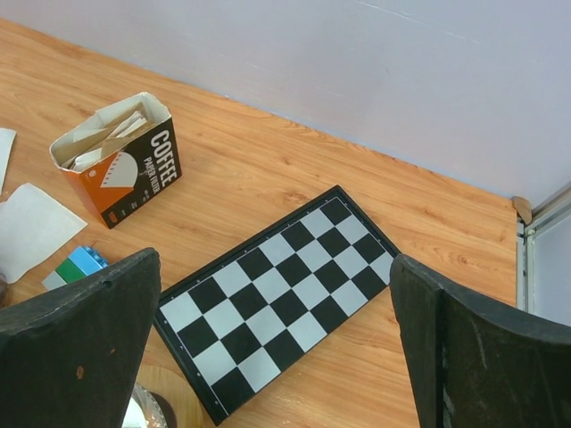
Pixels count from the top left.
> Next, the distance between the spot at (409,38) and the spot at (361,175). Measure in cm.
About 22.2 cm, straight-line.
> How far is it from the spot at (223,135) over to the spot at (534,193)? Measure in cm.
My estimate is 53.2 cm.
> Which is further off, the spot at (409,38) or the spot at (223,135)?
I'd go with the spot at (223,135).
